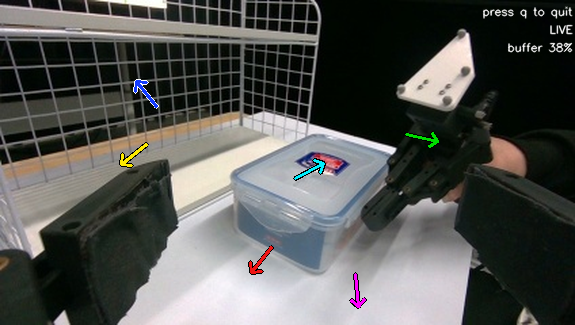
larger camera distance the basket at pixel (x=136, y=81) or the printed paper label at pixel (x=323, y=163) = the basket
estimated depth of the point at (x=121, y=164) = 40.4cm
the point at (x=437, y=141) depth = 27.5cm
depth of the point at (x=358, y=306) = 24.5cm
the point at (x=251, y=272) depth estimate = 26.8cm
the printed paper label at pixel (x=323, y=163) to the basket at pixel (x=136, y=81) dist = 30.0cm
